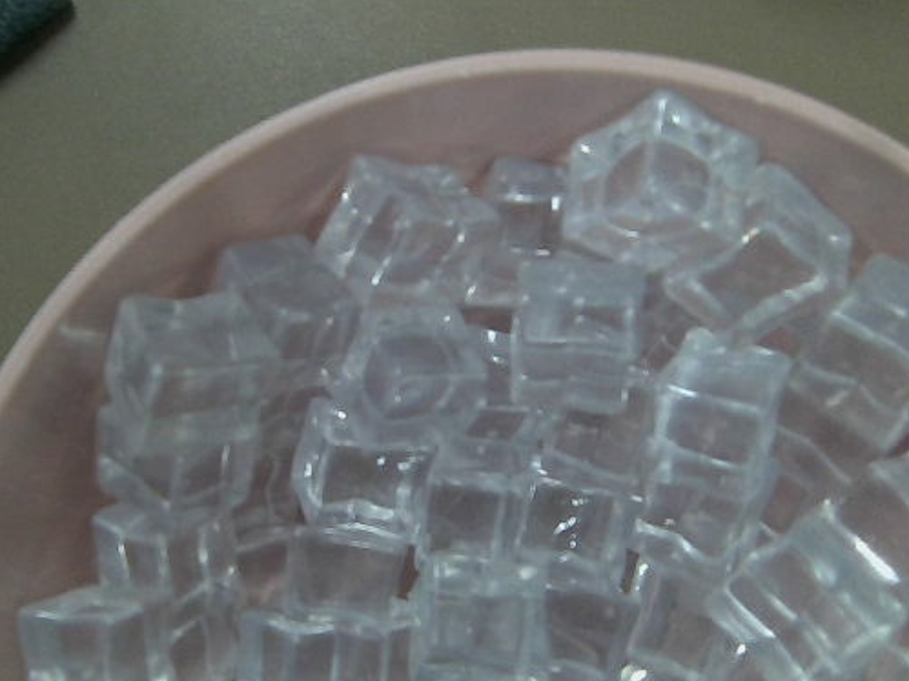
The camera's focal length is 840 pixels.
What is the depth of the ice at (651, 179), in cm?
13.8
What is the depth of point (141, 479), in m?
0.16
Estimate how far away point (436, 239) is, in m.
0.15
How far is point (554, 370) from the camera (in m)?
0.15
